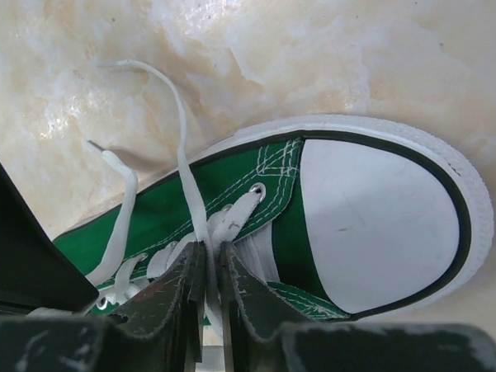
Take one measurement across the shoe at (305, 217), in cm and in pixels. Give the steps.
Physical size ≈ 19.5 cm
Endpoints: (95, 217), (492, 217)
Apparent size = 492 - 95 = 397 px
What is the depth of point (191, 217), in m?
0.169
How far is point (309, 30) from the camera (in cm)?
15.7
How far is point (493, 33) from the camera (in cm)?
12.7
